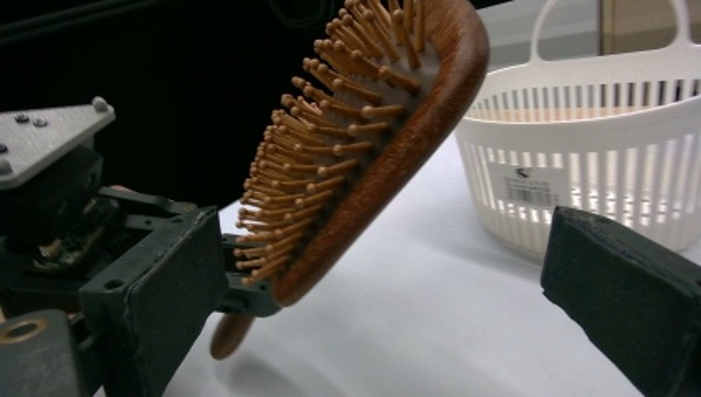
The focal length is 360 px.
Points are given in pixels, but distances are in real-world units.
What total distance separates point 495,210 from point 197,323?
0.718 feet

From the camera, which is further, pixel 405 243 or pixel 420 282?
pixel 405 243

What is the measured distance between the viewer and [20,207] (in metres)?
0.15

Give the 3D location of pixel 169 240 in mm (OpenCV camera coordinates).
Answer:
(-38, 9, 76)

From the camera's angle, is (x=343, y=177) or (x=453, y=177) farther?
(x=453, y=177)

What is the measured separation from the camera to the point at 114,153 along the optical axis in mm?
1103

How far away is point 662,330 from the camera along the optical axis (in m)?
0.06

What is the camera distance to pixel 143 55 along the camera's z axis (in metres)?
1.09

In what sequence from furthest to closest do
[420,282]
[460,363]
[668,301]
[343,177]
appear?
[420,282]
[460,363]
[343,177]
[668,301]

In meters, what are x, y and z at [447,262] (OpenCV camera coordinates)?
(0.073, 0.048, 0.269)

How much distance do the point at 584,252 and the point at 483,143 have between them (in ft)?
0.51

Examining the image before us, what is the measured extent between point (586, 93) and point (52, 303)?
0.35 metres

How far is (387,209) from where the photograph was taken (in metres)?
0.36

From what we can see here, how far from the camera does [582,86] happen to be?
266 millimetres

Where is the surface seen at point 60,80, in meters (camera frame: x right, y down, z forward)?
(-0.789, -0.322, 0.973)

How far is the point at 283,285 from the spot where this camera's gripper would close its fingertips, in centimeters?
4.0

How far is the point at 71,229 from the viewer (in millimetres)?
171

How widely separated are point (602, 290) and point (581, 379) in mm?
127

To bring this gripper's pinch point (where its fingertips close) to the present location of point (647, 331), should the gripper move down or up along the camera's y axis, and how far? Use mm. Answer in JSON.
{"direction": "down", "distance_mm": 18}

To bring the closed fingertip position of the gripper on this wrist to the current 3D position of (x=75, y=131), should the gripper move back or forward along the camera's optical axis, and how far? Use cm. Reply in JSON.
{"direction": "forward", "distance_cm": 4.3}

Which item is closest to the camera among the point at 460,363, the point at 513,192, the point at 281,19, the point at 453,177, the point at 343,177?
the point at 343,177

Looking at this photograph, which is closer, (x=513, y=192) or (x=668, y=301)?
(x=668, y=301)

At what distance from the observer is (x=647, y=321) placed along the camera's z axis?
0.07 metres

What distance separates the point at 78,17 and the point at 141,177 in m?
0.47

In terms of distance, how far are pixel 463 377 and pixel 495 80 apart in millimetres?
228

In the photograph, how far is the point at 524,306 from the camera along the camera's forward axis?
0.700ft

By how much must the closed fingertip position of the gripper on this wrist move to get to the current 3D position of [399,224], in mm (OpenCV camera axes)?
(37, 17, 221)
